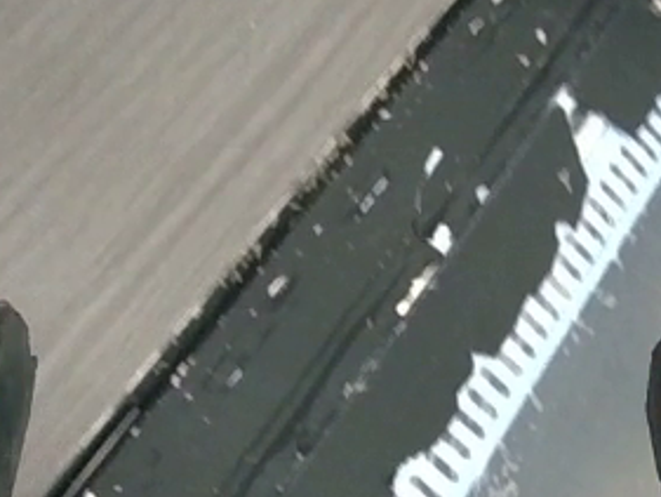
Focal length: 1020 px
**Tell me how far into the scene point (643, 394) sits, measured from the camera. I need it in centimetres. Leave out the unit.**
46.5

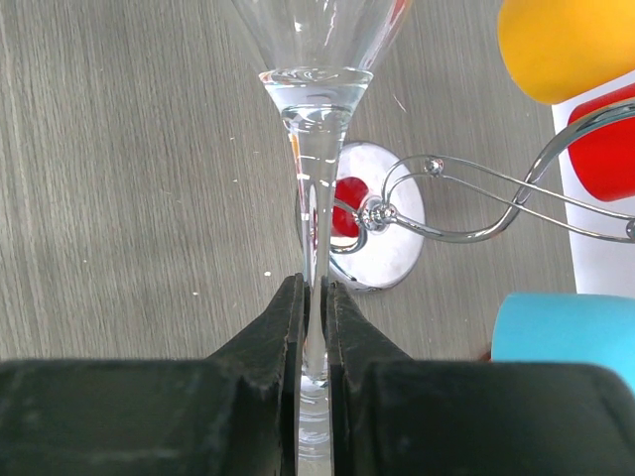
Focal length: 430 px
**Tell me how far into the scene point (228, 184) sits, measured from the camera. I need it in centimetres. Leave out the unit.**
34.6

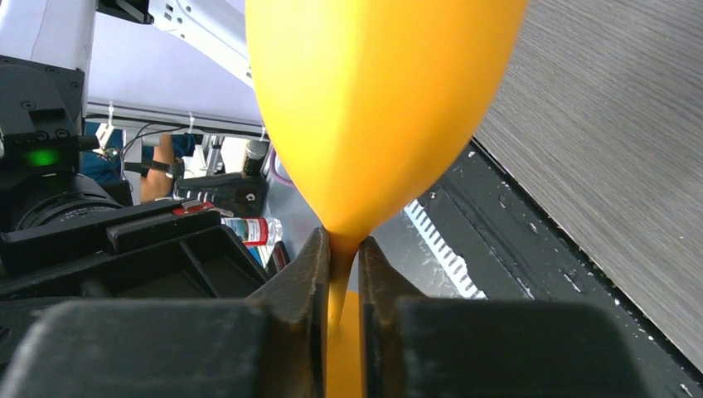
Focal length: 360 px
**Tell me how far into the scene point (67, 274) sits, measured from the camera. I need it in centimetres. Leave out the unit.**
13.9

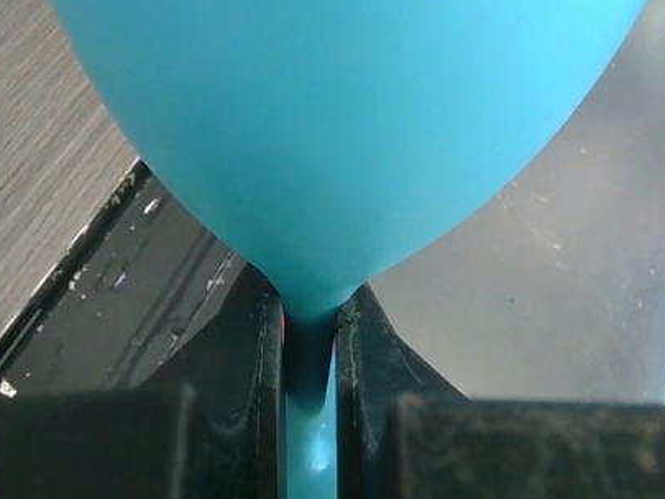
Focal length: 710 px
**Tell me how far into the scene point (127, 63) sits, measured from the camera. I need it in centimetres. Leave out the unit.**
7.2

